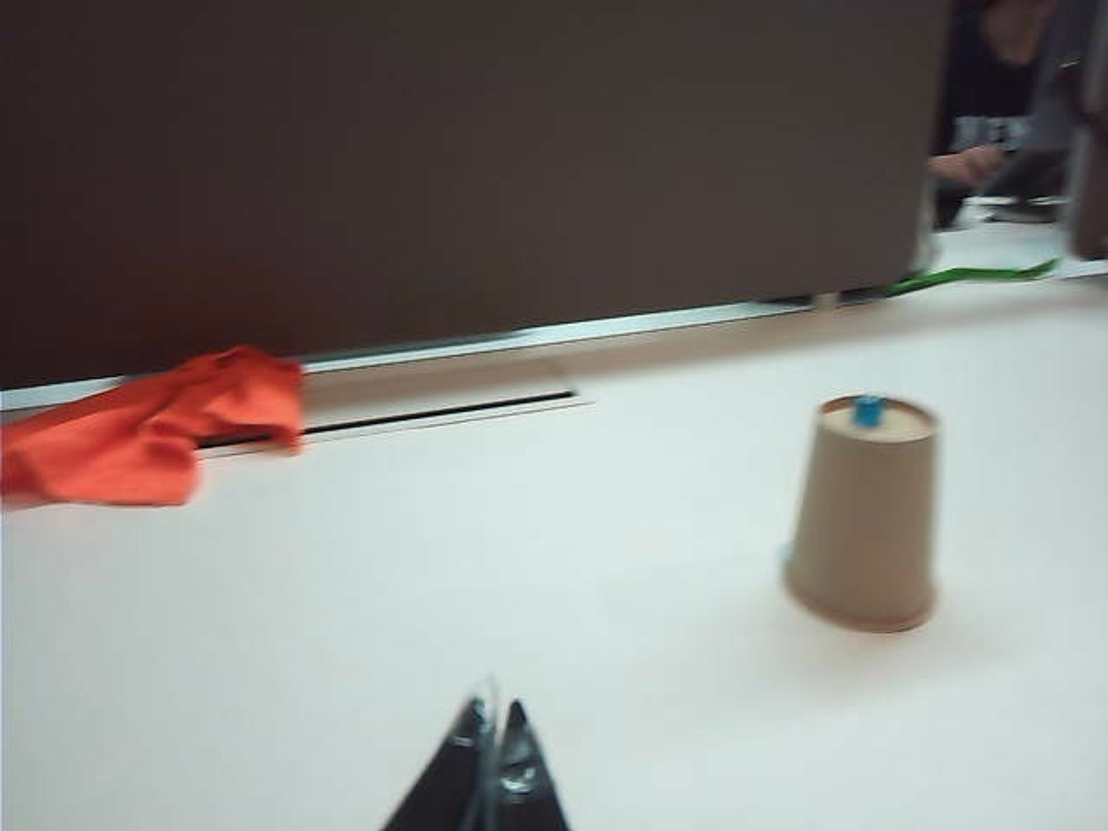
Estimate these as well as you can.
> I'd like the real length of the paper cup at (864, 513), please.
0.107 m
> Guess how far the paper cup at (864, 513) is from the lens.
0.348 m
